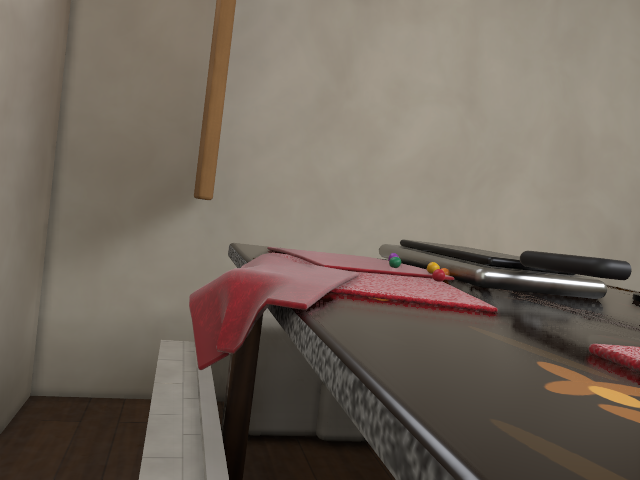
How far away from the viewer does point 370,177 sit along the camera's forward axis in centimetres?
233.9

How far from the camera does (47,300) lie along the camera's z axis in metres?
2.046

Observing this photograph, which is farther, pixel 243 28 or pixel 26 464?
pixel 243 28

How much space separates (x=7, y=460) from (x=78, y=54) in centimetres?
143.8

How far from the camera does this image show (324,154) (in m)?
2.278

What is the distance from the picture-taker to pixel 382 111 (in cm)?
232.9

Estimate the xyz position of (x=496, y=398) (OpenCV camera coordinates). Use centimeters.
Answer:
(12.3, 11.0, 36.5)

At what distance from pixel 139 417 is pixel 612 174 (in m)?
2.486

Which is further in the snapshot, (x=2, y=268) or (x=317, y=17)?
(x=317, y=17)

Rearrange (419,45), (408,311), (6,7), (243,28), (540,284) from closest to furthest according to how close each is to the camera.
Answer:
(408,311) < (540,284) < (6,7) < (243,28) < (419,45)

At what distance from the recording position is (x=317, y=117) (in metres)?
2.257

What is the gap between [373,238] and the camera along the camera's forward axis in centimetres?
236.6

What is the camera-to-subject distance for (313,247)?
229.9 cm

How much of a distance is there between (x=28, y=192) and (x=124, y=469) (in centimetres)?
94.0

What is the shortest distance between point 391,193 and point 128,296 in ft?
3.967

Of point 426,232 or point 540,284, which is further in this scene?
point 426,232

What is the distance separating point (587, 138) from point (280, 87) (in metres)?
1.556

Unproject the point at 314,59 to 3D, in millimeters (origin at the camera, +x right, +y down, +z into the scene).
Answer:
(-23, -769, 2234)

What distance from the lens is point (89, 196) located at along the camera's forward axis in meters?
2.055

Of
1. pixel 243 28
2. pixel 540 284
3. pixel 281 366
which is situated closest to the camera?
pixel 540 284

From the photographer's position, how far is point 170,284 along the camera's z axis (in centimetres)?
215.9

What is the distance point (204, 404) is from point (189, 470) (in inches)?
11.07

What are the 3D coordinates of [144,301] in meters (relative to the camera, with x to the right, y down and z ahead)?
(-0.716, 0.251, 2.138)
